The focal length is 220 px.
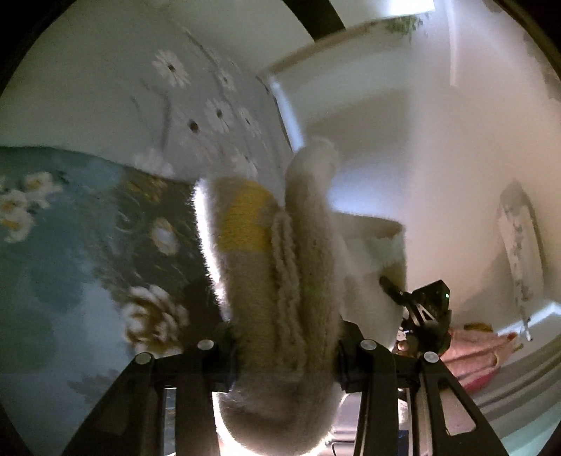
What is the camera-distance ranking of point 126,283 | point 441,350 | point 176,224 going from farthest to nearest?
1. point 176,224
2. point 126,283
3. point 441,350

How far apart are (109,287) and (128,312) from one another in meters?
0.061

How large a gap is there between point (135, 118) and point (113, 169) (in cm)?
14.4

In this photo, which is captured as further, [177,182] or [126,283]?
[177,182]

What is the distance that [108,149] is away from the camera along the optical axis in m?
0.323

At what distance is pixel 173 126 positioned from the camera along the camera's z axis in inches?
19.44

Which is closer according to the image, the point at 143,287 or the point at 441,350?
the point at 441,350

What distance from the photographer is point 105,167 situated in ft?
1.118

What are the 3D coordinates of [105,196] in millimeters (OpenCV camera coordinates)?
(-370, -93, 336)

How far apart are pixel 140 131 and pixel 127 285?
0.359m

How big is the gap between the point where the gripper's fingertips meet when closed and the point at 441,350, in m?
0.324

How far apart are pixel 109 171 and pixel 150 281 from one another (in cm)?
26.6

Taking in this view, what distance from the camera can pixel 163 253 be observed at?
17.38 inches

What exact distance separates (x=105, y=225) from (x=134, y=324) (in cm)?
20.7

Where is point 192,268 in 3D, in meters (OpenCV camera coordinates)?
(-0.219, 0.070, 0.499)

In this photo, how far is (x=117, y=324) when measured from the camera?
298 mm

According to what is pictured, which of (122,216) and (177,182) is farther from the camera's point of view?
(177,182)

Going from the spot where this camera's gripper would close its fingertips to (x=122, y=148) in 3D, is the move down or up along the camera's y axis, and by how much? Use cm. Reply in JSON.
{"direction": "up", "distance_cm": 23.9}

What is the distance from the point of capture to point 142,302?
1.182 feet

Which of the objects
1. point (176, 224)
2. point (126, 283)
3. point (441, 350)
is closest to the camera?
point (441, 350)

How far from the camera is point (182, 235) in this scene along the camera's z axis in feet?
1.650

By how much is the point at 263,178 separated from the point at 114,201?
1.943 ft

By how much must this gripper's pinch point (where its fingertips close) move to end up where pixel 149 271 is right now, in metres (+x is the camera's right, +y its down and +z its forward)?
(-0.281, 0.031, 0.266)

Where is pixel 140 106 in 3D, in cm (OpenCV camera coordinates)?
(-36.5, -34.8, 39.1)

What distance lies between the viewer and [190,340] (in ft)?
1.400

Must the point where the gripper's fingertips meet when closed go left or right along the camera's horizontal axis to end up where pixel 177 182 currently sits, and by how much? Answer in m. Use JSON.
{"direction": "left", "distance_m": 0.276}

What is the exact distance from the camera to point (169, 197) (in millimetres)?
495
